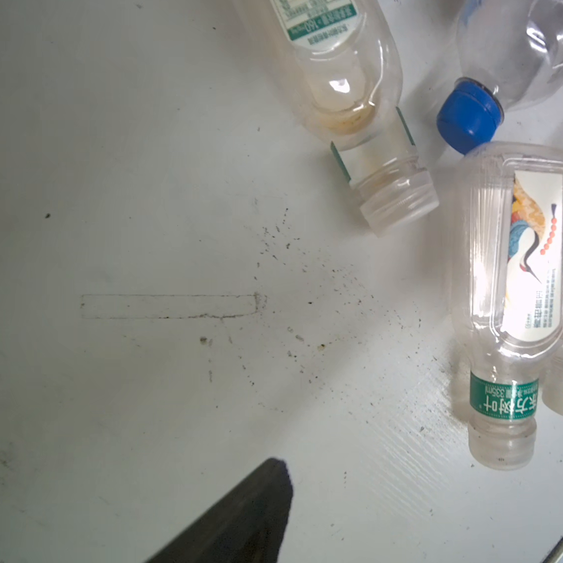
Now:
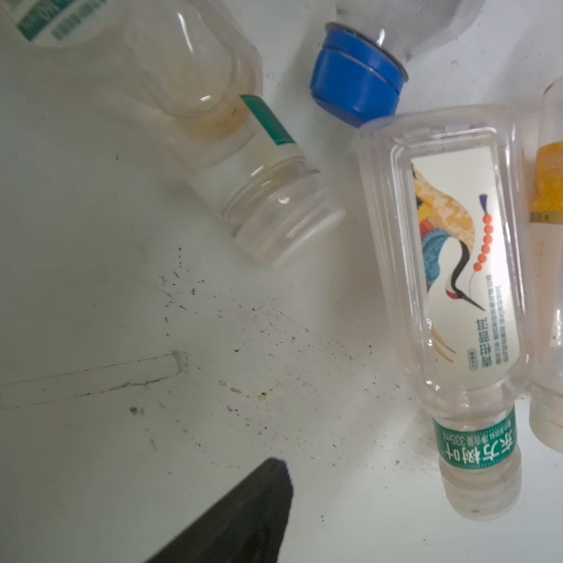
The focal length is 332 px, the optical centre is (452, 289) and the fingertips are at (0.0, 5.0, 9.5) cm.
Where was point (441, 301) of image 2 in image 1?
[515, 271]
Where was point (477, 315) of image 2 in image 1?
[536, 287]
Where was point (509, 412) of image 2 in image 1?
[538, 376]
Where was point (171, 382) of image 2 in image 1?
[245, 320]
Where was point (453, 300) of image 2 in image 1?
[523, 272]
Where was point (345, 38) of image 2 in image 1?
[473, 87]
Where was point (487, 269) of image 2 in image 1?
[548, 255]
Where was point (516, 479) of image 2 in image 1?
[532, 441]
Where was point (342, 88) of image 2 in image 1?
[463, 117]
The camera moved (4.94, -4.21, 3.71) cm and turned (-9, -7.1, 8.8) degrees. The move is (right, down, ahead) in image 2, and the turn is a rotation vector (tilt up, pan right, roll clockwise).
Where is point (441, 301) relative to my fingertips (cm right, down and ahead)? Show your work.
Same point in image 1: (515, 271)
Lens distortion: small
Without the rotation = (515, 271) rotated by (9, 7.1, -8.8) degrees = (553, 203)
Parallax in x = 553 - 441 = 112 px
Pixels from centre = 553 - 452 = 101 px
Depth = (focal length * move right - pixels from centre * move ahead) / parallax = (332 * 4.94 - 101 * 3.71) / 112 = (1640.08 - 374.71) / 112 = 1265.37 / 112 = 11.3 cm
Right of the camera = (x - centre x) * depth / focal length = (441 - 452) * 11.3 / 332 = -0.4 cm
Down from the camera = (y - centre y) * depth / focal length = (301 - 289) * 11.3 / 332 = 0.4 cm
Offset = (right, down, depth) - fingertips = (-0.4, 0.4, 11.3) - (0.0, 5.0, 9.5) = (-0.4, -4.6, 1.8) cm
Between the fingers? no
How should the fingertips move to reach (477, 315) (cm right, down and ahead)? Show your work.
Same point in image 1: (536, 287)
Lens distortion: small
Without the rotation = (536, 287) rotated by (9, 7.1, -8.8) degrees = (578, 216)
Parallax in x = 578 - 477 = 101 px
Pixels from centre = 578 - 452 = 126 px
Depth = (focal length * move right - pixels from centre * move ahead) / parallax = (332 * 4.94 - 126 * 3.71) / 101 = (1640.08 - 467.46) / 101 = 1172.62 / 101 = 11.6 cm
Right of the camera = (x - centre x) * depth / focal length = (477 - 452) * 11.6 / 332 = 0.9 cm
Down from the camera = (y - centre y) * depth / focal length = (315 - 289) * 11.6 / 332 = 0.9 cm
Offset = (right, down, depth) - fingertips = (0.9, 0.9, 11.6) - (0.0, 5.0, 9.5) = (0.9, -4.1, 2.1) cm
Between the fingers? no
